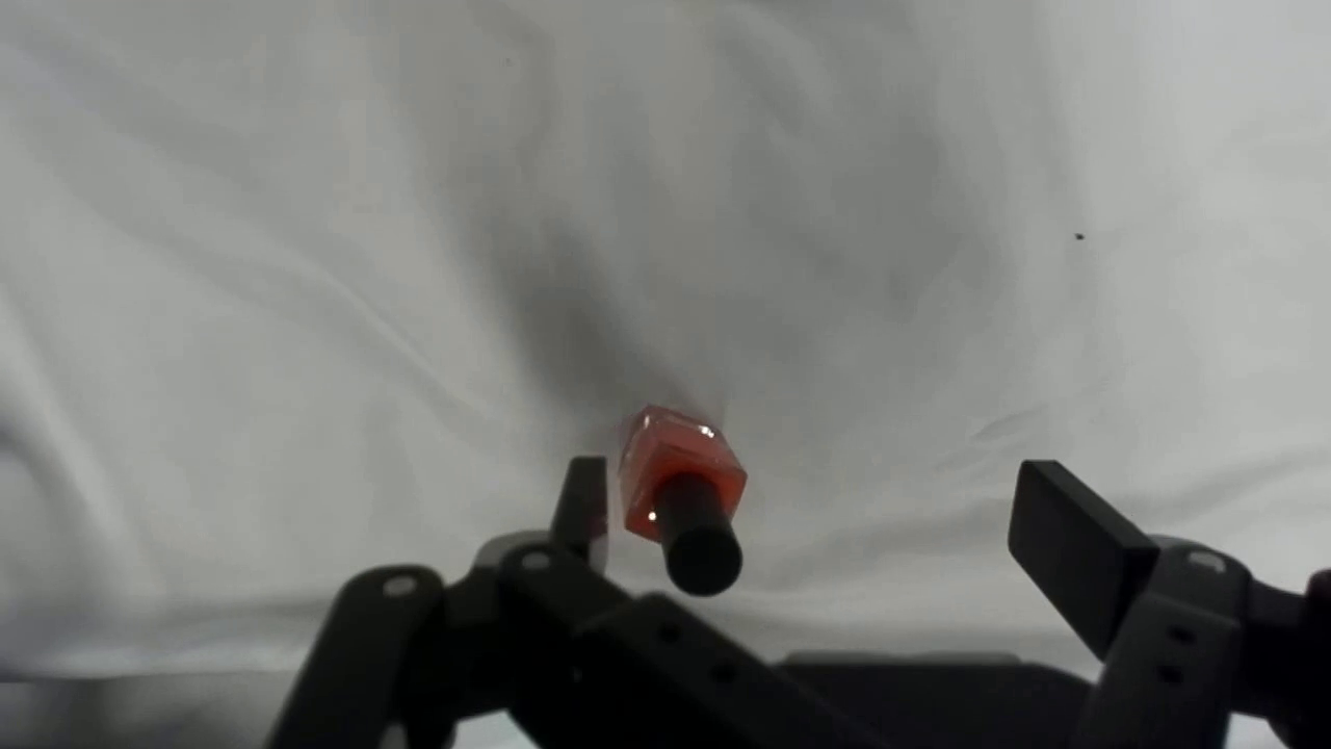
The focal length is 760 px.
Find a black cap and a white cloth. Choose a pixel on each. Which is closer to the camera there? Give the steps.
Black cap: at (704, 560), depth: about 16.6 cm
White cloth: at (409, 230), depth: about 22.3 cm
Compare the depths: 16.6 < 22.3
Answer: black cap
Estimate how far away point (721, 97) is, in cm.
22.2
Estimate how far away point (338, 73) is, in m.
0.21
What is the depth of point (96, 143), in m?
0.21
